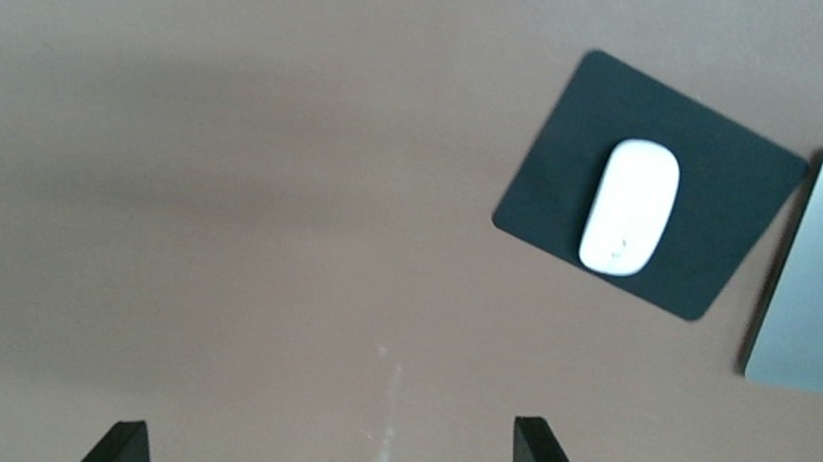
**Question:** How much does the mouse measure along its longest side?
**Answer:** ~4.4 inches

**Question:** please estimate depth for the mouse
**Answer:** ~18.8 inches

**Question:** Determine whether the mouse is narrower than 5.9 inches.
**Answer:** yes

